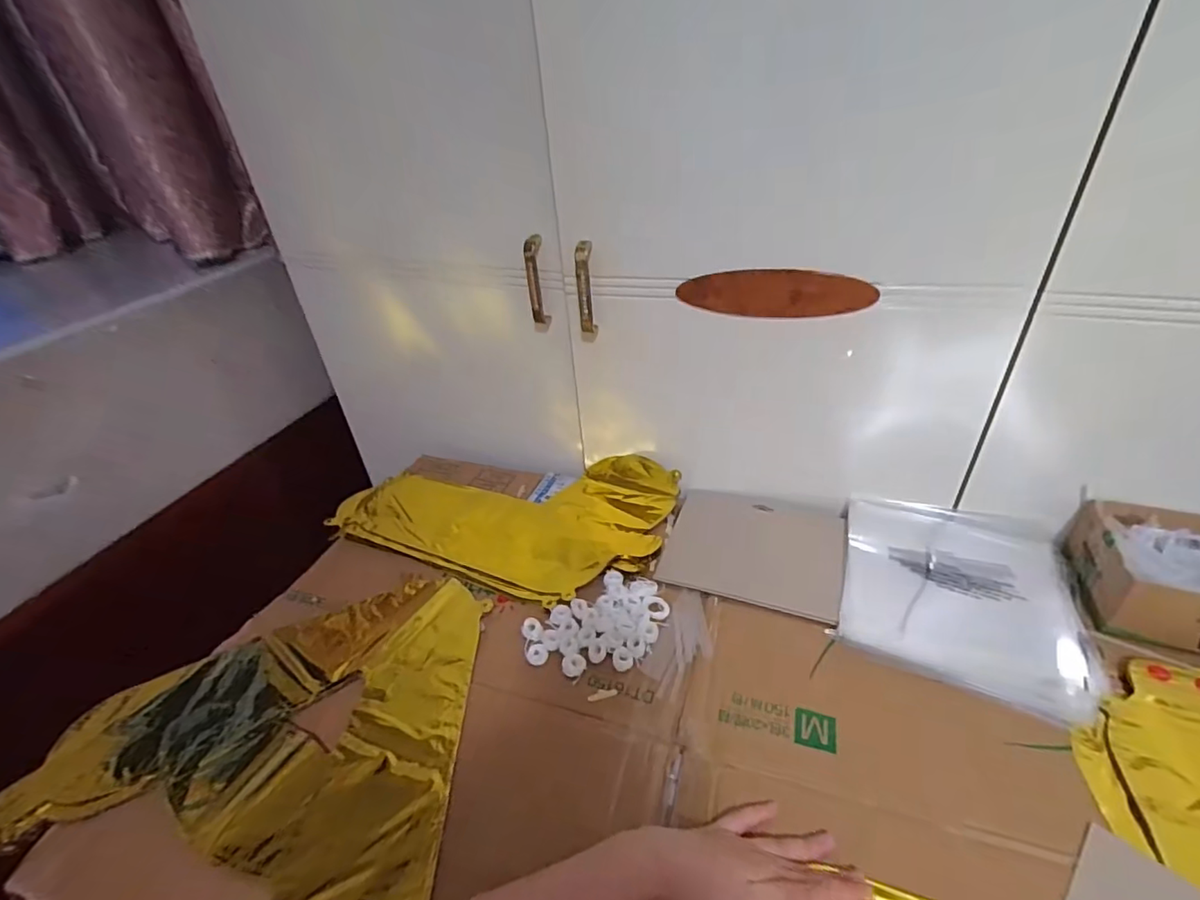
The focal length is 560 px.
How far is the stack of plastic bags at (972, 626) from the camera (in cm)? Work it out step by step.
Edge pixels: (843, 576), (1107, 675)
Real size ≈ 29.3 cm
Size in pixels = √((1107 - 843)² + (675 - 576)²) = 282 px
Distance from the camera = focal length · real size / size in pixels = 560 · 29.3 / 282 = 58.2 cm
